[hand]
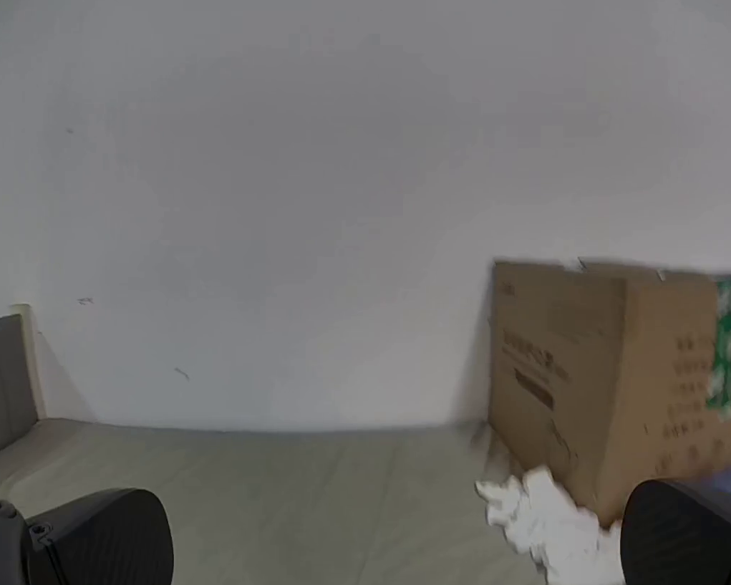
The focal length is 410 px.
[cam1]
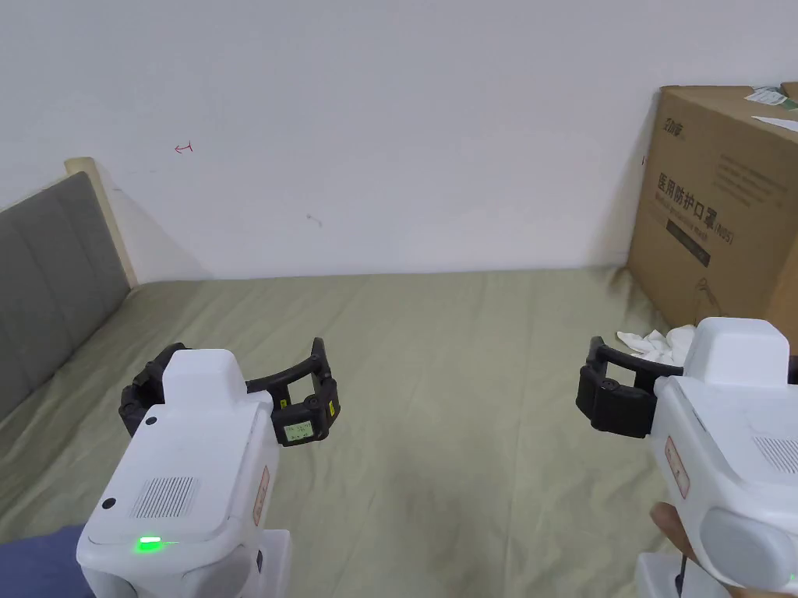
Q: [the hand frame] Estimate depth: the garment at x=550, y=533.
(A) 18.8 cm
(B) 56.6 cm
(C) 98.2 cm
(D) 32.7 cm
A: (B)
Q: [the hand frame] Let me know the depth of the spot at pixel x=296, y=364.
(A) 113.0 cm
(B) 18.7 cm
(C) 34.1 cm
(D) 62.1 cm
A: (A)
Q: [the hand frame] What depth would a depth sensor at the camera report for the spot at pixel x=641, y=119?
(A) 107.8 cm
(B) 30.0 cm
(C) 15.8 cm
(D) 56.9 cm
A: (A)
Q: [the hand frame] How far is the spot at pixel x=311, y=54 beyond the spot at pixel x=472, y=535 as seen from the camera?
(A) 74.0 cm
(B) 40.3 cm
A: (B)
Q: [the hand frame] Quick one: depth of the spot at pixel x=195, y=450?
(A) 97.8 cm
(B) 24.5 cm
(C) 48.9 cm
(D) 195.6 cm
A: (A)
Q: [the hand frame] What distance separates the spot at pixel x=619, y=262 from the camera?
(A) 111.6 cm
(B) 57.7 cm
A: (A)
